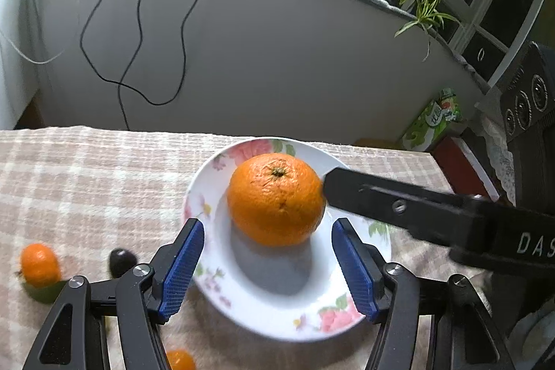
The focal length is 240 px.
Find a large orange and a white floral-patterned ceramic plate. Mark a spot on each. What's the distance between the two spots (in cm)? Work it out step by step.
Large orange: at (275, 202), depth ≈ 15.5 cm
White floral-patterned ceramic plate: at (286, 294), depth ≈ 16.6 cm
Offset in the image plane ≈ 7.7 cm
Depth offset = 16.6 − 15.5 = 1.1 cm
Straight-line distance = √(offset in the image plane² + depth offset²) = √(7.7² + 1.1²) = 7.8 cm
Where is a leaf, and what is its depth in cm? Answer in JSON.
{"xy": [341, 302], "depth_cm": 15.6}
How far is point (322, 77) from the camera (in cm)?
57.4
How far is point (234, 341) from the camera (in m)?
0.137
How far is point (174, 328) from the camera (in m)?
0.130
